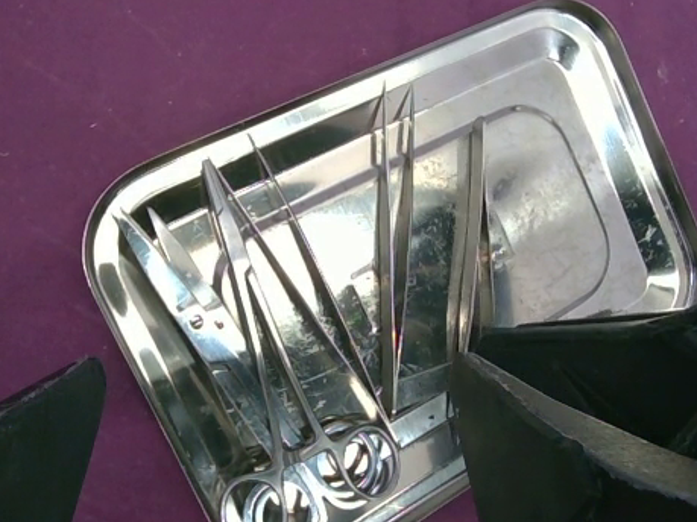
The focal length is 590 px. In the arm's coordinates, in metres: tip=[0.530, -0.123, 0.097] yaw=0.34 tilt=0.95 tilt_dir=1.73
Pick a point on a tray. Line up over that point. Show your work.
Tray: pixel (596, 237)
Spot straight below the gripper: (238, 348)
Gap right in the image ~ 0.161 m
Gap up in the image ~ 0.047 m
Image right, in the arm's axes = (cos(yaw), sin(yaw)) = (cos(0.34), sin(0.34)) = (0.943, 0.333)
Image up, in the arm's axes = (-sin(yaw), cos(yaw)) = (-0.333, 0.943)
Move = gap right * image right + gap up * image up = 0.161 * (0.943, 0.333) + 0.047 * (-0.333, 0.943) = (0.136, 0.098) m
Target = tip + move = (0.530, -0.123) + (0.136, 0.098) = (0.666, -0.025) m
Distance to move = sqrt(0.136**2 + 0.098**2) = 0.168 m
Lined up already (within 0.02 m)? 0.168 >= 0.02, so no
